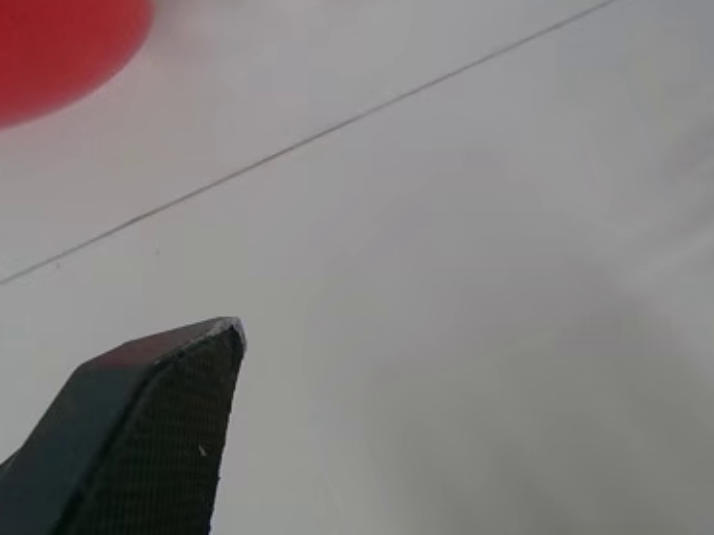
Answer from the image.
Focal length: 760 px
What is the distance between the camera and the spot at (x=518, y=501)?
22.7 centimetres.
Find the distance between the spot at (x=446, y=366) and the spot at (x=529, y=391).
Somewhere around 3.0 centimetres.
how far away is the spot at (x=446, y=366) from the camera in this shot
The depth is 26.6 centimetres.
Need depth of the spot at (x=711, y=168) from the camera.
About 30.6 centimetres from the camera.
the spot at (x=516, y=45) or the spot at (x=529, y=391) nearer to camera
The spot at (x=529, y=391) is the nearer one.
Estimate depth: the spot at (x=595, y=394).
24.7 centimetres or so.
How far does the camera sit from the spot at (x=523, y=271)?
It's roughly 28.7 centimetres from the lens.
